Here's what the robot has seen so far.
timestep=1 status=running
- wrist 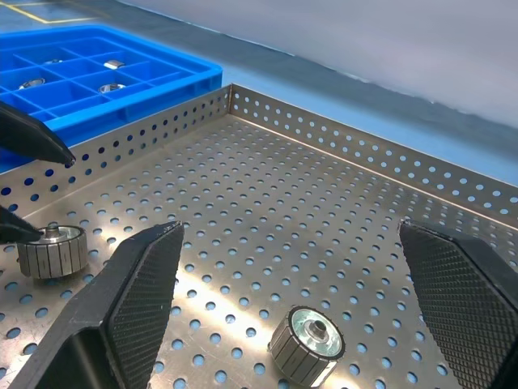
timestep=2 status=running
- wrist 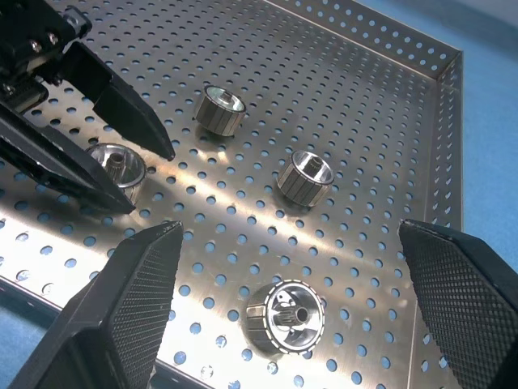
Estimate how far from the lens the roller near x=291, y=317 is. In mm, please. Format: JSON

{"result_mm": 161}

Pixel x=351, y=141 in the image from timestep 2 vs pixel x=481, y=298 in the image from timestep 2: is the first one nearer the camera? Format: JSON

{"result": false}

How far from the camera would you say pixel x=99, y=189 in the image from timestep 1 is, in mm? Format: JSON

{"result_mm": 291}

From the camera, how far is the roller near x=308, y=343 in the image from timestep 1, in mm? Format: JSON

{"result_mm": 170}

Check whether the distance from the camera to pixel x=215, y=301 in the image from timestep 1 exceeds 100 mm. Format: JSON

{"result": true}

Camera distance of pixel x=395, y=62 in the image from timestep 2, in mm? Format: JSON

{"result_mm": 397}

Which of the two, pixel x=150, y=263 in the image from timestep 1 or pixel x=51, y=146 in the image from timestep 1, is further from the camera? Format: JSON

{"result": "pixel x=51, y=146 in the image from timestep 1"}

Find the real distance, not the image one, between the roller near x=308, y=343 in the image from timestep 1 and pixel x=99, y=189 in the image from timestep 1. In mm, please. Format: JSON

{"result_mm": 226}

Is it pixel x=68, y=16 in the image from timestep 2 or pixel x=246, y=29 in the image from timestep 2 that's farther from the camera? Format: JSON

{"result": "pixel x=246, y=29 in the image from timestep 2"}

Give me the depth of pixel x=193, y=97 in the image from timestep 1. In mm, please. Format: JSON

{"result_mm": 398}

